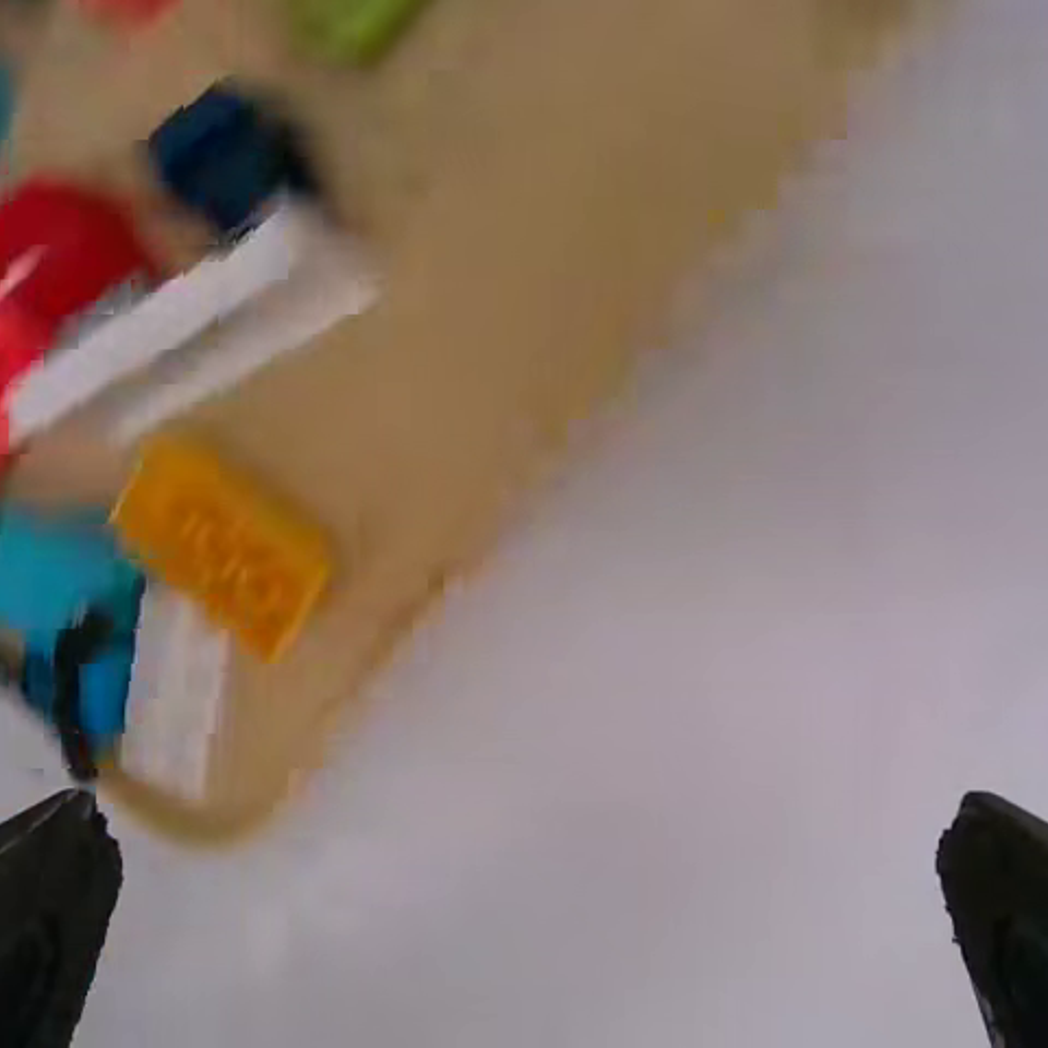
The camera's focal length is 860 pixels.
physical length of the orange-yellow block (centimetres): 6.9
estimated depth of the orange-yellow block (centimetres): 24.7
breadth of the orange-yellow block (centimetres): 4.0
